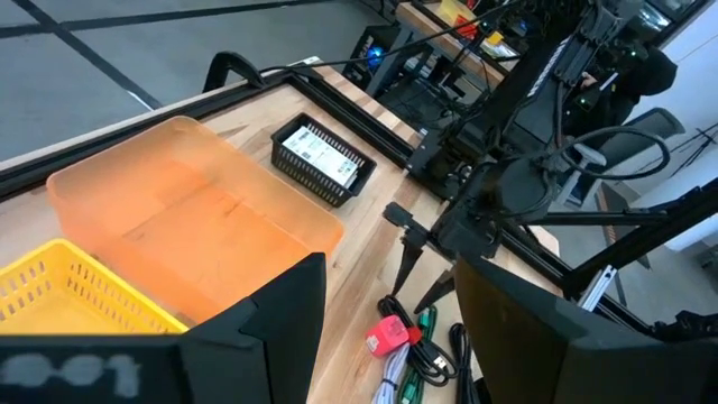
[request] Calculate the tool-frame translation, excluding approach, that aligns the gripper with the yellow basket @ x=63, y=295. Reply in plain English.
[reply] Centering the claw on the yellow basket @ x=63, y=295 means moving it 275 millimeters to the left and 129 millimeters down.
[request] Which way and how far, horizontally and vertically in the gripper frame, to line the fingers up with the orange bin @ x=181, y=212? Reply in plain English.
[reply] Aligning the claw with the orange bin @ x=181, y=212 in gripper coordinates takes 230 millimeters to the left and 102 millimeters down.
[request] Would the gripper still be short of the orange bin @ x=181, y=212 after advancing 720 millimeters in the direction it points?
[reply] No
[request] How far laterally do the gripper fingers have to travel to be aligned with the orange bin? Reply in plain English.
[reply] Measured left/right from the fingertips, the orange bin sits 230 millimeters to the left.
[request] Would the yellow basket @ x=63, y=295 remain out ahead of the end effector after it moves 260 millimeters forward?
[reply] No
